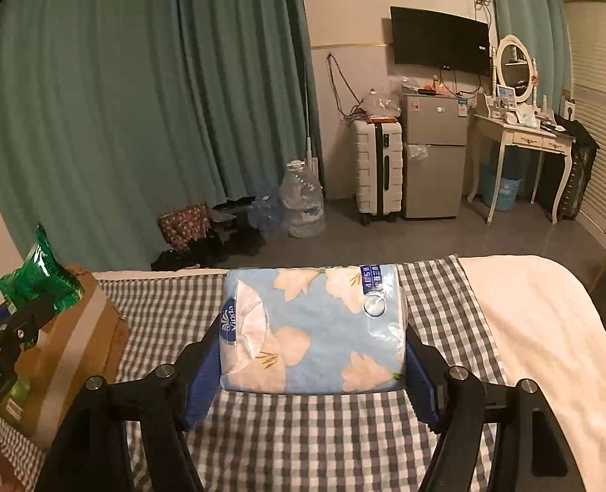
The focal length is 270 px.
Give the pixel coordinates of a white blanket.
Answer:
[544, 325]

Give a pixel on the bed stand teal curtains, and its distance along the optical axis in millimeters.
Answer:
(140, 102), 1147 millimeters

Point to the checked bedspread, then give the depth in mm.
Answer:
(312, 441), 228 mm

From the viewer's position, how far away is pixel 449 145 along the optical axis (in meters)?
1.287

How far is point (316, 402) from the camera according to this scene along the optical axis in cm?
26.6

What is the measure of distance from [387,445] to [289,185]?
136.0cm

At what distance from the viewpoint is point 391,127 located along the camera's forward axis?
4.185 ft

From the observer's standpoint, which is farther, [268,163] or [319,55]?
[268,163]

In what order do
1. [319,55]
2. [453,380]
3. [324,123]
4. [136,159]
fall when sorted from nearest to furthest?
1. [453,380]
2. [136,159]
3. [319,55]
4. [324,123]

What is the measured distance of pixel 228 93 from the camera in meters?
1.638

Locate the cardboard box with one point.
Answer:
(80, 338)

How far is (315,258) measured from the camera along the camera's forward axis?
1437 mm

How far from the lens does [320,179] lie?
6.240 ft

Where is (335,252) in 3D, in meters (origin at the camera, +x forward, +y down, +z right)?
(1.464, 0.033, 0.177)

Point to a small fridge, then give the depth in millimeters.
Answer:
[433, 154], 1323 millimeters

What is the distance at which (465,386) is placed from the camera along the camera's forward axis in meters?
0.060

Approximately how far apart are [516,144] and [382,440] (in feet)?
5.595

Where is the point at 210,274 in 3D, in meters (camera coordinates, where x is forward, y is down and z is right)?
(0.459, 0.052, -0.168)

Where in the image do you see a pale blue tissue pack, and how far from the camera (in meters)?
(316, 325), 0.089 meters

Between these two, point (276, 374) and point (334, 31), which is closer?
point (276, 374)

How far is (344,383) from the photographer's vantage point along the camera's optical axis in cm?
8.2

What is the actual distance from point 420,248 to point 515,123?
1024mm

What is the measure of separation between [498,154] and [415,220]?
0.725 meters
